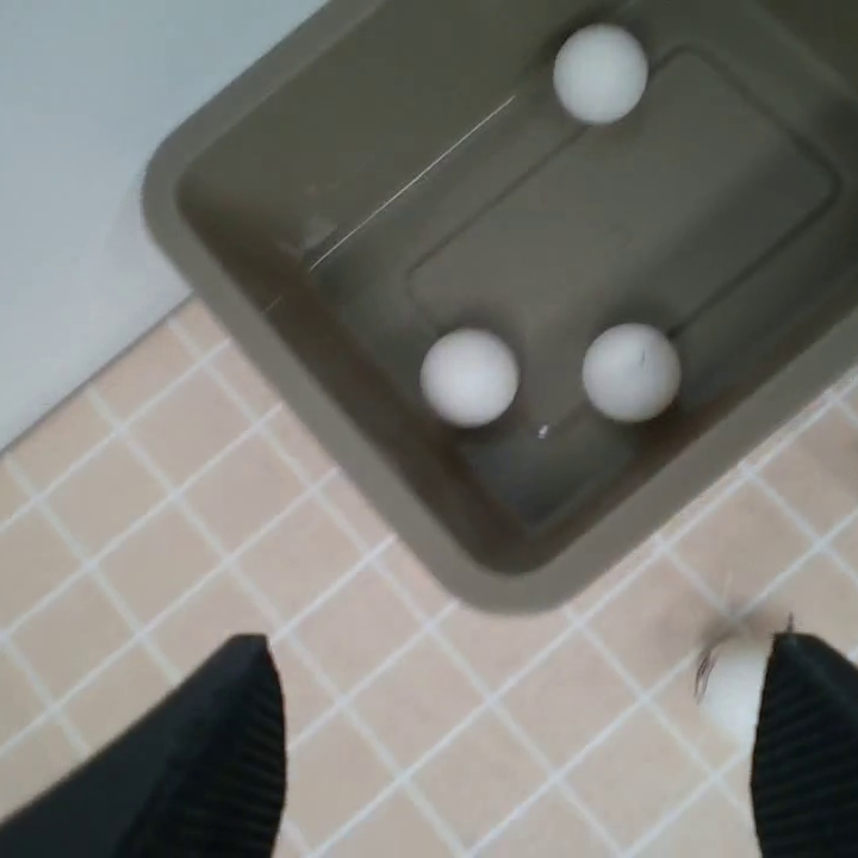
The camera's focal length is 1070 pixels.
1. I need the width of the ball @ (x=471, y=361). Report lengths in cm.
3.9 centimetres
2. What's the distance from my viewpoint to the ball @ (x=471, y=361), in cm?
42.6 centimetres
